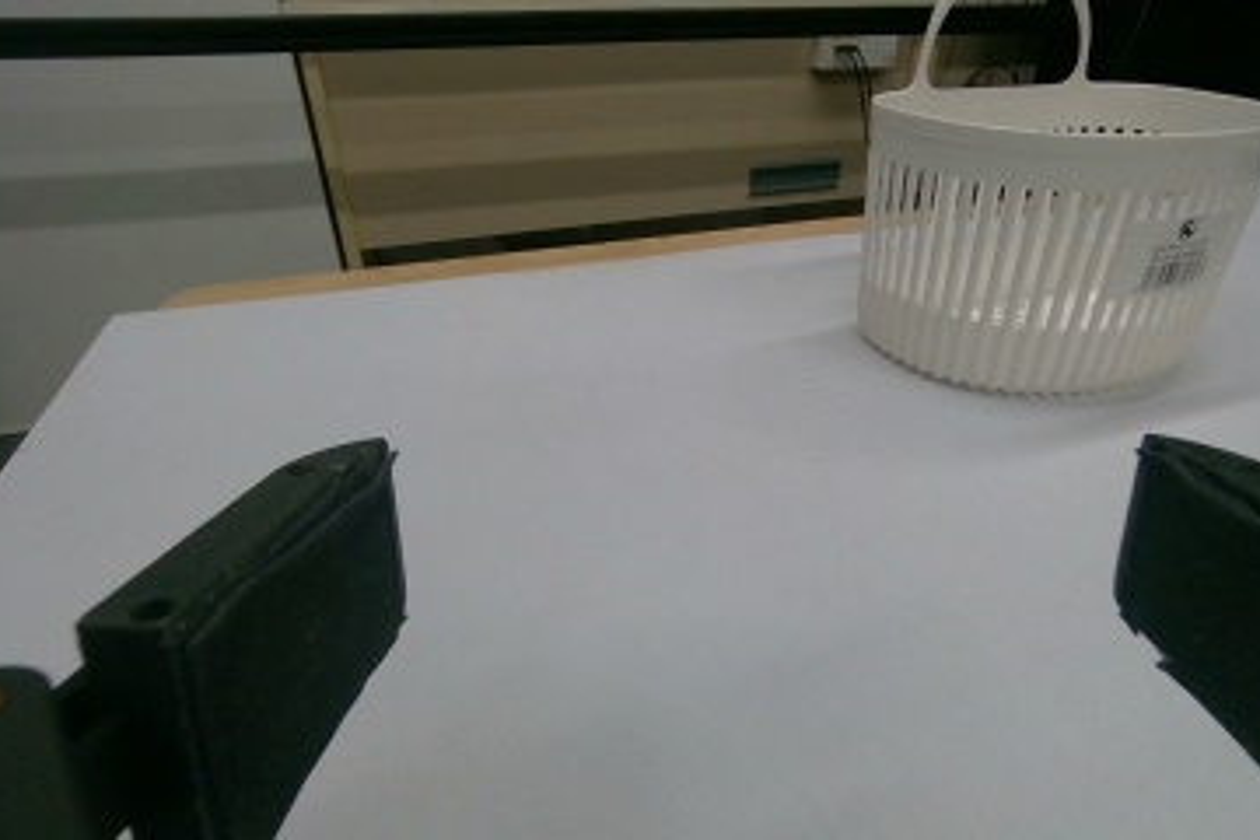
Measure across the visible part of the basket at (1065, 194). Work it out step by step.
Actual size ≈ 14.3 cm
Edges: (875, 128), (1216, 282)
Size in the image = √((1216 − 875)² + (282 − 128)²) = 374 px
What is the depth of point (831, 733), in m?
0.169
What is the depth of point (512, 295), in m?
0.393
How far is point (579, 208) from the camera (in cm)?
147.9
